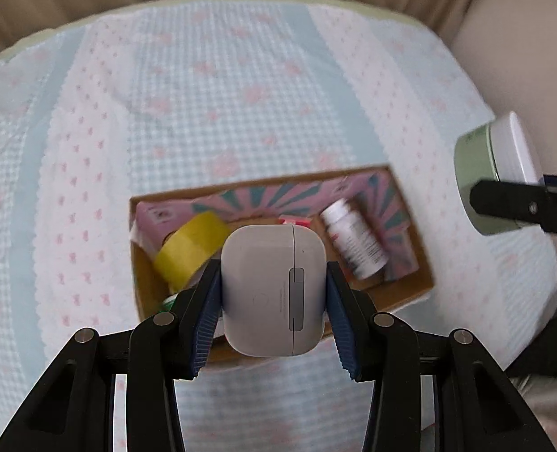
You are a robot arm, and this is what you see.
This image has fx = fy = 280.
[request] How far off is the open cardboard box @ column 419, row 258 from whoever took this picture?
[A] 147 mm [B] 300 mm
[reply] B
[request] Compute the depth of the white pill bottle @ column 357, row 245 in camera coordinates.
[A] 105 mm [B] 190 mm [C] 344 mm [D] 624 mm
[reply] C
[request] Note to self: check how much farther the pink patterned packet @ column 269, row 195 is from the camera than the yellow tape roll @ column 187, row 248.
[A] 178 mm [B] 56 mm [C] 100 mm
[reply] B
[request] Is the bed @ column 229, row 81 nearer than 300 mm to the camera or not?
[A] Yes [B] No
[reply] B
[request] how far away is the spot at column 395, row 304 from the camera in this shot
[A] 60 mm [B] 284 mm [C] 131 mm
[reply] B
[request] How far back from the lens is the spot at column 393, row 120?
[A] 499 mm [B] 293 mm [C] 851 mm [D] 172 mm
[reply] A
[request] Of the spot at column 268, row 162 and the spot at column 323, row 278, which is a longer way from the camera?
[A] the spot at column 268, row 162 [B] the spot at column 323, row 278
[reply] A
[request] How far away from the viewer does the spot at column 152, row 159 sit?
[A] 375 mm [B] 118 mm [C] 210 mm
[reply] A
